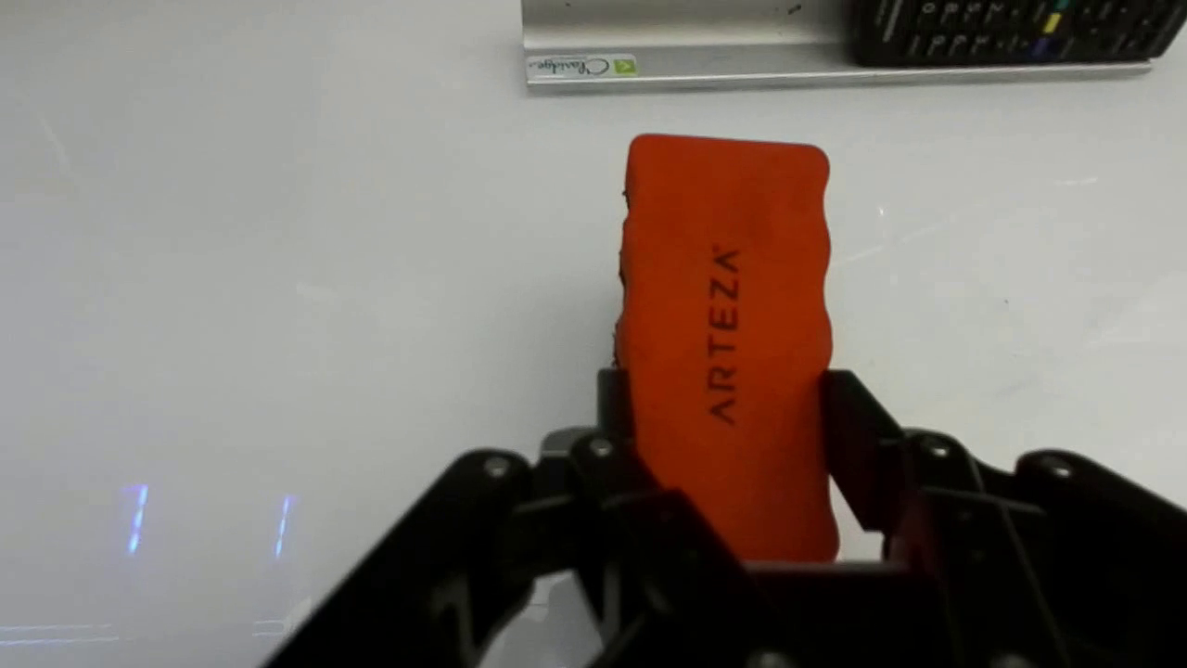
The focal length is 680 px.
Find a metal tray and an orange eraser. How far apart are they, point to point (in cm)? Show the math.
Metal tray: at (696, 66), depth ≈ 31.3 cm
Orange eraser: at (728, 230), depth ≈ 17.0 cm
Difference in the image plane ≈ 9.8 cm
Depth difference = 31.3 - 17.0 = 14.3 cm
Distance = sqrt(difference in the image plane^2 + depth difference^2) = sqrt(9.8^2 + 14.3^2) = 17.3 cm
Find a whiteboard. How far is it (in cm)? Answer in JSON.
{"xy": [278, 325], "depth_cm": 24.8}
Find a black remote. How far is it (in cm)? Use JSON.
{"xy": [1011, 33], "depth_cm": 31.4}
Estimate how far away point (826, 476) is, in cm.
15.9
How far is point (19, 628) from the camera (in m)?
0.192
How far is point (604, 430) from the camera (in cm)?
13.3
